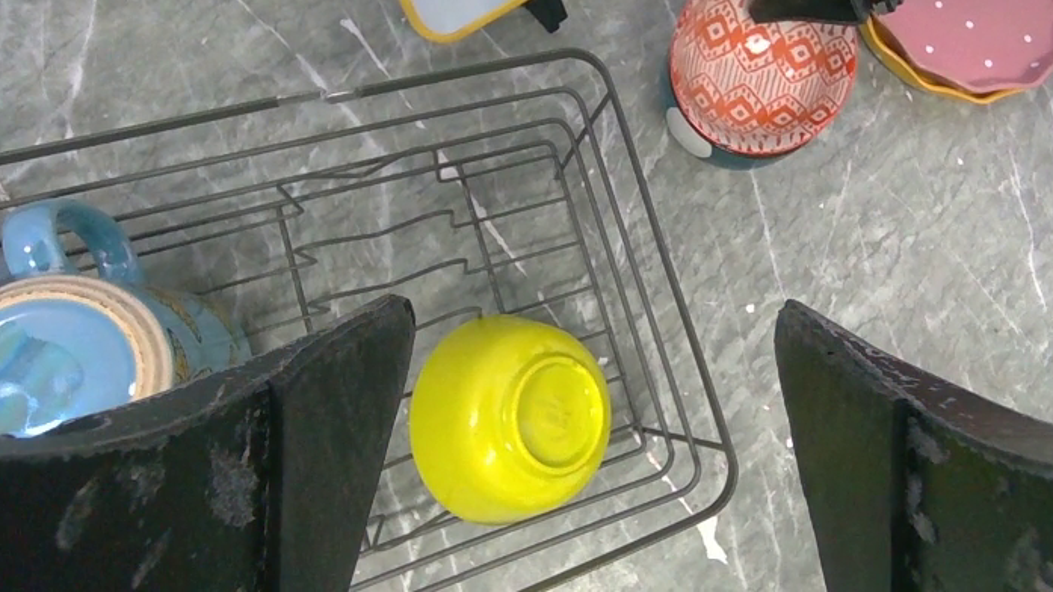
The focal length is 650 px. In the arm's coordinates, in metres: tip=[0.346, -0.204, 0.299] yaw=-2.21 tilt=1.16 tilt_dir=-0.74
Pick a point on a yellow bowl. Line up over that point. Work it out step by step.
Yellow bowl: pixel (509, 402)
Going straight down, the gripper lands at: (525, 364)
Offset right in the picture ≈ -0.007 m
Offset up in the picture ≈ -0.019 m
Picture right, in the arm's axes = (cos(yaw), sin(yaw)) = (cos(-2.21), sin(-2.21)) = (-0.597, -0.803)
Picture up, in the arm's axes = (-sin(yaw), cos(yaw)) = (0.803, -0.597)
Move = offset right · picture right + offset up · picture up = -0.007 · (-0.597, -0.803) + (-0.019) · (0.803, -0.597) = (-0.011, 0.017) m
Target = tip + move = (0.346, -0.204) + (-0.011, 0.017) = (0.335, -0.187) m
Distance to move = √((-0.011)² + 0.017²) = 0.02025 m
Lined up before the move (within 0.02 m)? 0.02025 ≥ 0.02, so no
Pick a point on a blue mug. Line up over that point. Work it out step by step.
Blue mug: pixel (92, 342)
Going straight down, the gripper lands at: (525, 364)
Offset right in the picture ≈ -0.171 m
Offset up in the picture ≈ 0.001 m
Picture right, in the arm's axes = (cos(yaw), sin(yaw)) = (cos(-2.21), sin(-2.21)) = (-0.597, -0.803)
Picture up, in the arm's axes = (-sin(yaw), cos(yaw)) = (0.803, -0.597)
Move = offset right · picture right + offset up · picture up = -0.171 · (-0.597, -0.803) + 0.001 · (0.803, -0.597) = (0.103, 0.137) m
Target = tip + move = (0.346, -0.204) + (0.103, 0.137) = (0.449, -0.067) m
Distance to move = √(0.103² + 0.137²) = 0.171 m
Lined up before the move (within 0.02 m)? 0.171 ≥ 0.02, so no
